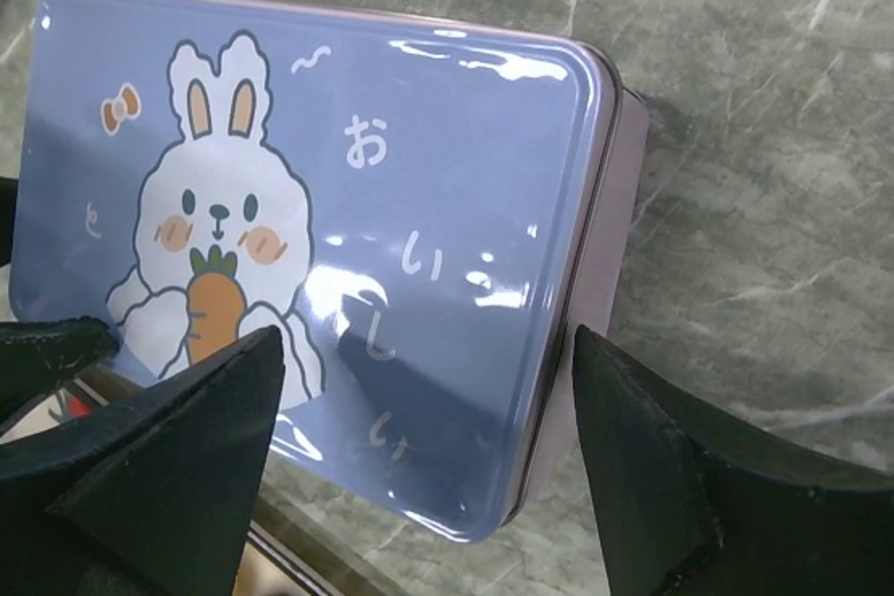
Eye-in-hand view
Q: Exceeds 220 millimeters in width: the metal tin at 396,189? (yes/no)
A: No.
